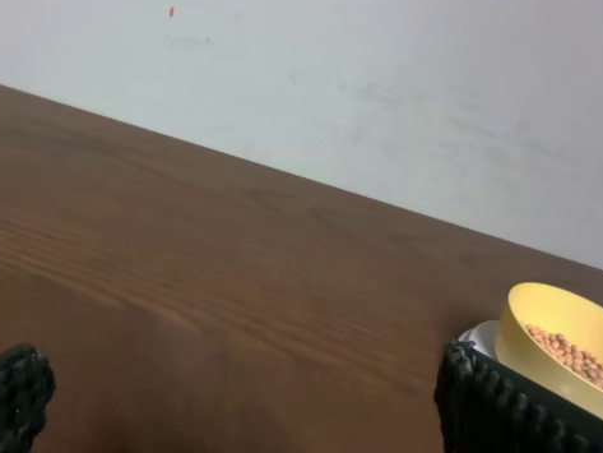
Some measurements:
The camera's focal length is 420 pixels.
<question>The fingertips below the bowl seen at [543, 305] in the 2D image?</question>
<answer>yes</answer>
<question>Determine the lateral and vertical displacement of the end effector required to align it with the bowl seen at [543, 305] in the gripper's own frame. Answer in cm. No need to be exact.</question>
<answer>25 centimetres right; 14 centimetres down</answer>
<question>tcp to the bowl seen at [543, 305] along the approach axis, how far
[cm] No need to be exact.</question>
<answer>21 centimetres</answer>
